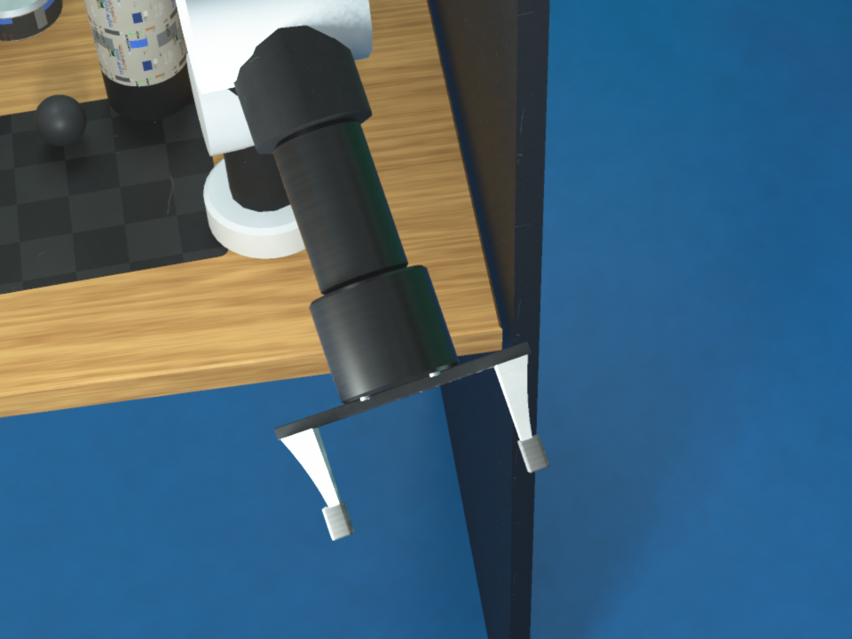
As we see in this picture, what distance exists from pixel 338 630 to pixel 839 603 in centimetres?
56.7

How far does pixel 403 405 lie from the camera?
7.023ft

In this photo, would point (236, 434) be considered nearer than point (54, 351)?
No

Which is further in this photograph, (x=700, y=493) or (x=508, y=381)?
(x=700, y=493)

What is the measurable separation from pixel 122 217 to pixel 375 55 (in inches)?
10.83

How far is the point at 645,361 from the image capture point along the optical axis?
2.172 metres

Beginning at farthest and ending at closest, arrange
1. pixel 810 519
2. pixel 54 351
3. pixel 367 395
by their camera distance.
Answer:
pixel 810 519 > pixel 54 351 > pixel 367 395

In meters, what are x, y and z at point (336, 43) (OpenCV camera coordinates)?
(-0.042, -0.130, 0.811)

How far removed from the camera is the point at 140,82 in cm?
142.6

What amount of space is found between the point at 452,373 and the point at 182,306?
0.560 m

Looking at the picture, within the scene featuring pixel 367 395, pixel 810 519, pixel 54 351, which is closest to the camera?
pixel 367 395

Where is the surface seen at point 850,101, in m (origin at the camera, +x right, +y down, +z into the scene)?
(0.606, -0.311, 2.456)

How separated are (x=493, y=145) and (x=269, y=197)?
0.604 feet

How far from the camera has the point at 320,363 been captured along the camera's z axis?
1.308m

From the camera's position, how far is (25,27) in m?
1.517

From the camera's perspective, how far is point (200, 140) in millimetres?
1444

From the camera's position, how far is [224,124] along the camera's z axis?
1250 mm

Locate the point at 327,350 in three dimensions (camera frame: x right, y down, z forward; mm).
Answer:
(-46, 14, 809)

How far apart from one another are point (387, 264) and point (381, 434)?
1320mm

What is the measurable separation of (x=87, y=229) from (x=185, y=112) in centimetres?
14.9

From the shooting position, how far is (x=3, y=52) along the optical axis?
1.522 metres

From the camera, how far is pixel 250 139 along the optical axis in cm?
126.9

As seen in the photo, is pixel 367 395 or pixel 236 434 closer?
pixel 367 395
